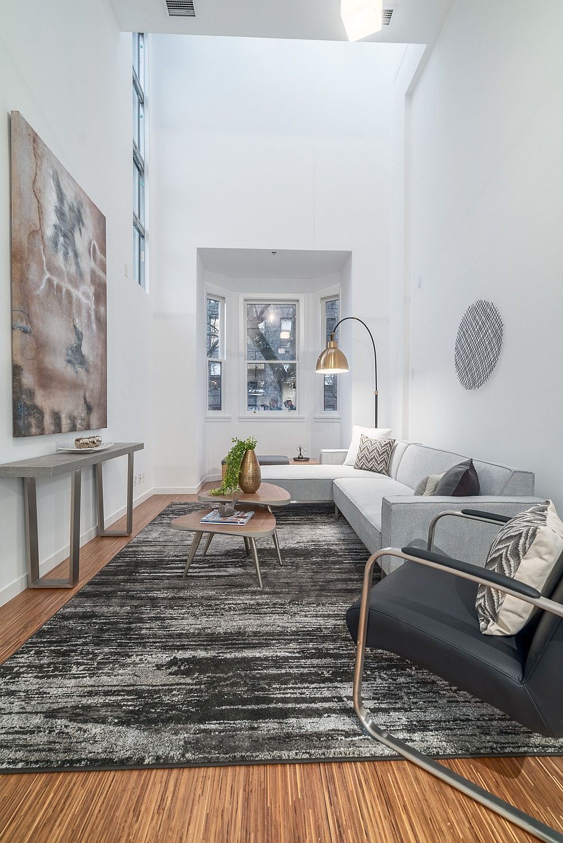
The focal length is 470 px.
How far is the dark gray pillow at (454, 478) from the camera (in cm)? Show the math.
Edge pixels: (435, 490), (480, 490)
Actual size ≈ 24.4 cm
Size in pixels = 480 - 435 = 45 px
Distance from the camera = focal length × actual size / size in pixels = 470 × 24.4 / 45 = 254.8 cm
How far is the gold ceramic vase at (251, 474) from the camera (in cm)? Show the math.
Edge pixels: (249, 448), (249, 494)
Actual size ≈ 31.9 cm
Size in pixels = 494 - 448 = 46 px
Distance from the camera = focal length × actual size / size in pixels = 470 × 31.9 / 46 = 325.9 cm
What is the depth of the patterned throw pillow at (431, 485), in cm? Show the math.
Edge pixels: (414, 494), (445, 472)
Actual size ≈ 23.7 cm
Size in pixels = √((445 - 414)² + (494 - 472)²) = 38 px
Distance from the camera = focal length × actual size / size in pixels = 470 × 23.7 / 38 = 293.1 cm
